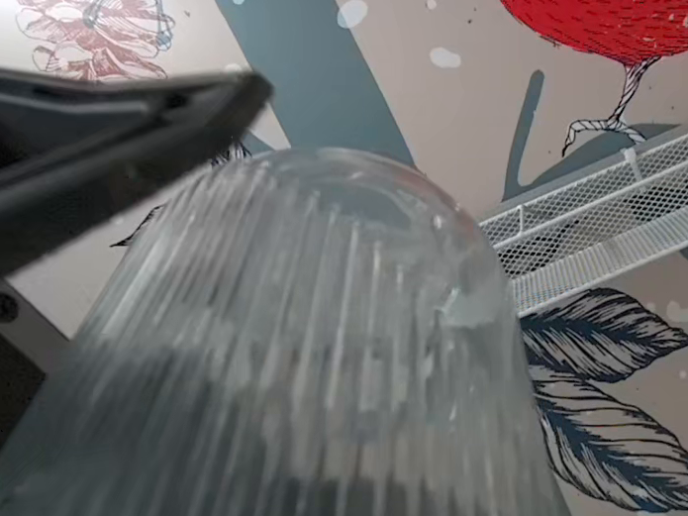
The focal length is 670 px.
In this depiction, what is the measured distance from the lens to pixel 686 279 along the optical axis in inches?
20.30

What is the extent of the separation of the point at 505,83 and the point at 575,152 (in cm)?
7.6

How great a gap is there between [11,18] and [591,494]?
591 mm

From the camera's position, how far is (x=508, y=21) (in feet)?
1.686

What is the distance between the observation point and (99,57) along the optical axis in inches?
23.57

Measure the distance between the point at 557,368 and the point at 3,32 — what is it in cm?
49.6

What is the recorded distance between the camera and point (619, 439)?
558mm

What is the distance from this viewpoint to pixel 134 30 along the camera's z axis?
0.588 meters

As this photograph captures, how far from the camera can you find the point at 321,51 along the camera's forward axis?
21.88 inches

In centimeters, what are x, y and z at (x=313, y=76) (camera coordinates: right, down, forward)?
(-1.7, -13.3, 56.1)

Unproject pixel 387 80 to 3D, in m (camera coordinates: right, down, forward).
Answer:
(0.039, -0.132, 0.547)

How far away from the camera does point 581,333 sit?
0.547 meters

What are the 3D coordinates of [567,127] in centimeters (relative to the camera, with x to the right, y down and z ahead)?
(18.1, -10.0, 51.8)

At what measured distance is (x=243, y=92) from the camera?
9.8 cm

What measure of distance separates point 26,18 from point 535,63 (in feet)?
1.266

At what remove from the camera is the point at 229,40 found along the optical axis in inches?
22.49
